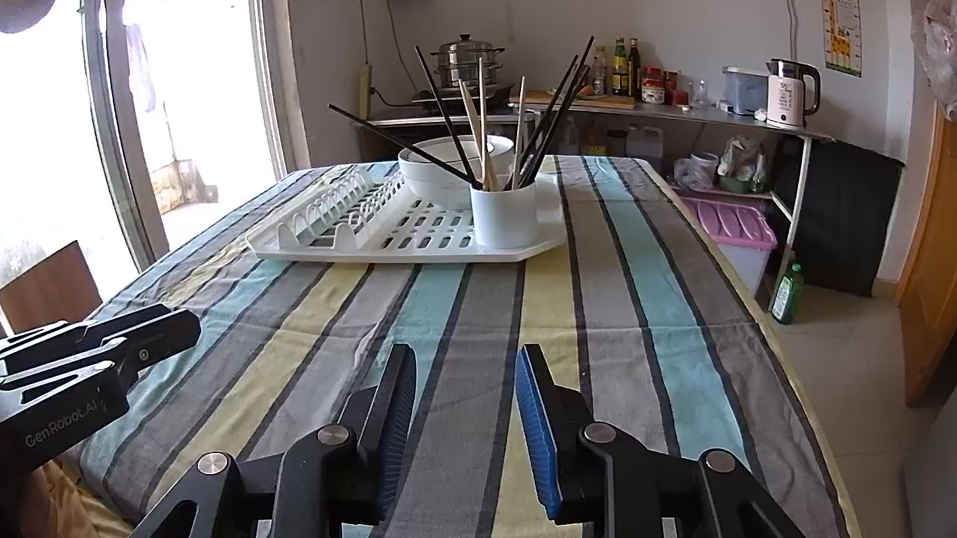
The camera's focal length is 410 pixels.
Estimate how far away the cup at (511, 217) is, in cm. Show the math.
True size: about 6.4 cm
Opposite edges: (474, 220), (537, 215)
Apparent size = sqrt((537 - 474)^2 + (220 - 215)^2) = 63 px
Distance from the camera = focal length * true size / apparent size = 410 * 6.4 / 63 = 41.7 cm
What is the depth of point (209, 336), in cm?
32.2
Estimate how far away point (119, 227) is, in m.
0.862
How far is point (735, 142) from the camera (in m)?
1.258
